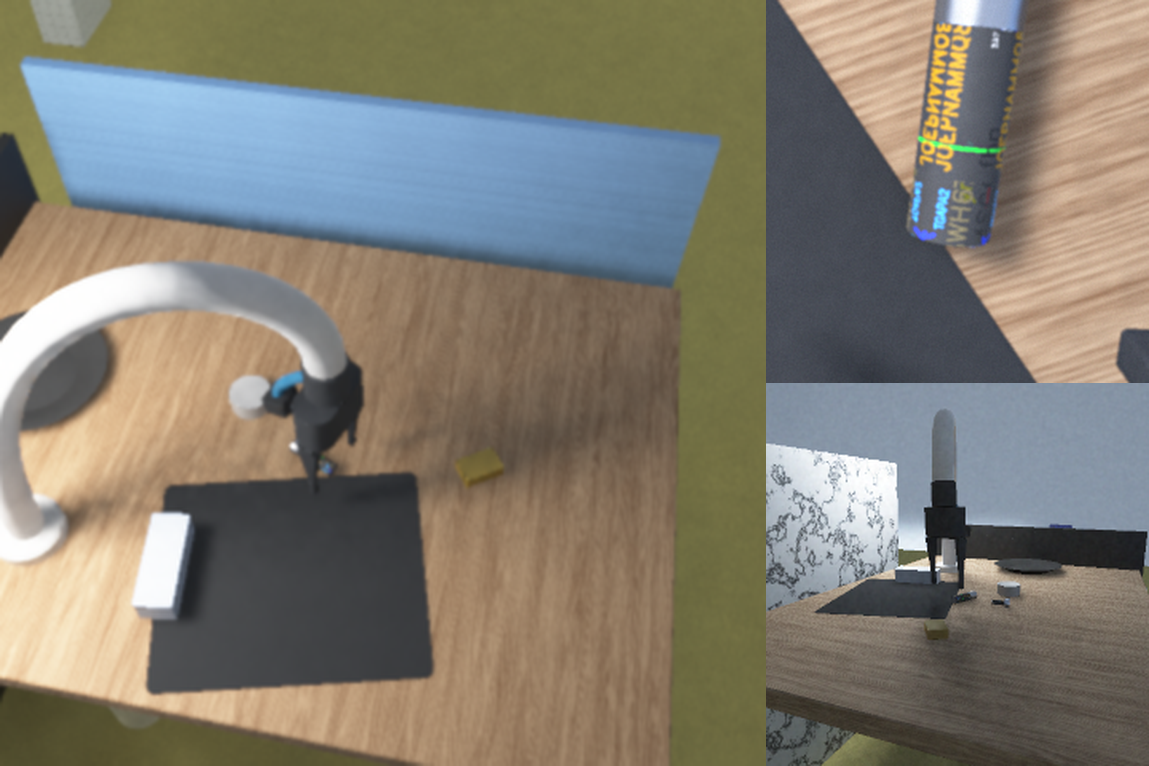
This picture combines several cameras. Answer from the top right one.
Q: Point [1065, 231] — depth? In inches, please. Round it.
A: 6
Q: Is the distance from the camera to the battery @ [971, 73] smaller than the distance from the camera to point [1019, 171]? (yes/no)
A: yes
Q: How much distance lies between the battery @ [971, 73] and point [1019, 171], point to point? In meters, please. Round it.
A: 0.03
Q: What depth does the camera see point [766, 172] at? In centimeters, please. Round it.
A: 14
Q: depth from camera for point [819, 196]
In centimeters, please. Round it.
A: 14
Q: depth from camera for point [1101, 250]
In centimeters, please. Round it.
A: 16
